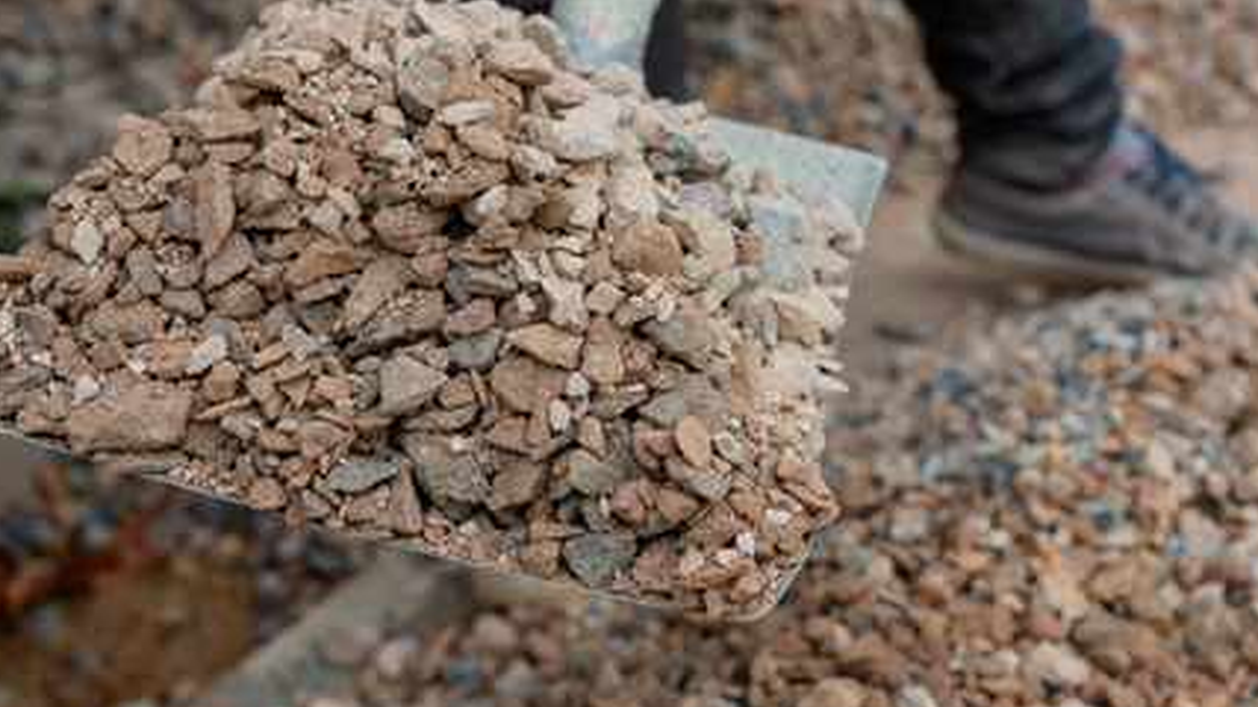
### what's the real distance the shoe sole at <1032, 254> to the hiking shoe at <1100, 219>
(in feet)
Around 0.2 feet.

